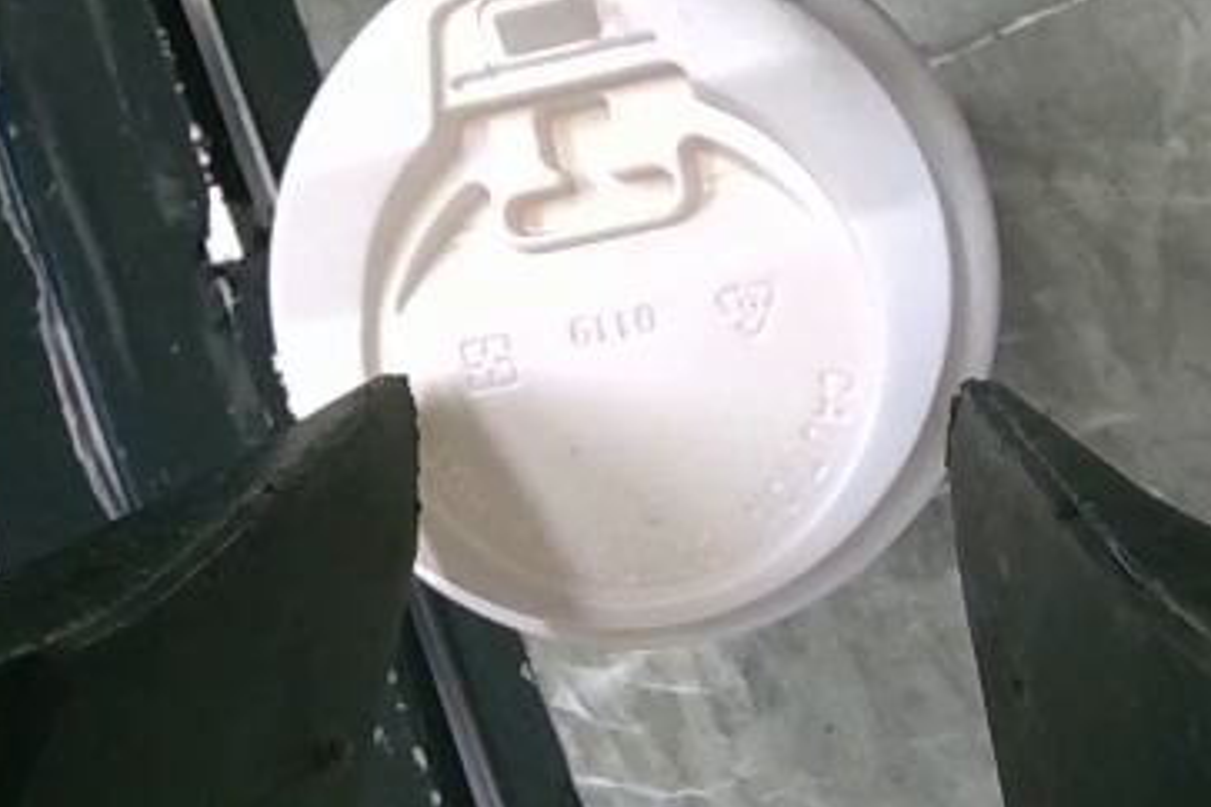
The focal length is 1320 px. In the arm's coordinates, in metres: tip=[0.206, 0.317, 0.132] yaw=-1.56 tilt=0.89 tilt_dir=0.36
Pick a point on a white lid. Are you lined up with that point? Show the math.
White lid: pixel (655, 218)
Where the gripper would land if lowered vertically: (682, 408)
Offset right in the picture ≈ -0.001 m
Offset up in the picture ≈ 0.022 m
Picture right, in the arm's axes = (cos(yaw), sin(yaw)) = (cos(-1.56), sin(-1.56)) = (0.011, -1.000)
Picture up, in the arm's axes = (-sin(yaw), cos(yaw)) = (1.000, 0.011)
Move = offset right × picture right + offset up × picture up = -0.001 × (0.011, -1.000) + 0.022 × (1.000, 0.011) = (0.022, 0.001) m
Goal = tip + move = (0.206, 0.317) + (0.022, 0.001) = (0.228, 0.318) m
Length of the move = √(0.022² + 0.001²) = 0.022 m
Lined up (within 0.02 m)? 0.022 ≥ 0.02, so no
